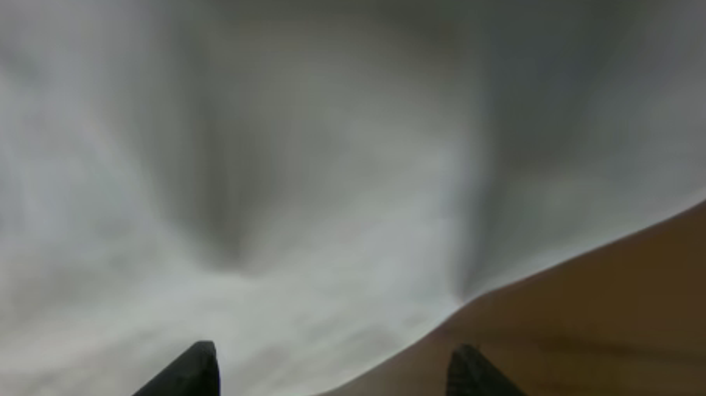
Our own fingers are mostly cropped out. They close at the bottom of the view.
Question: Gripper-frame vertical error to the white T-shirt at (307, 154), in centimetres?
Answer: 4 centimetres up

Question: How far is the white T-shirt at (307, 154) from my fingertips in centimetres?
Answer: 4 centimetres

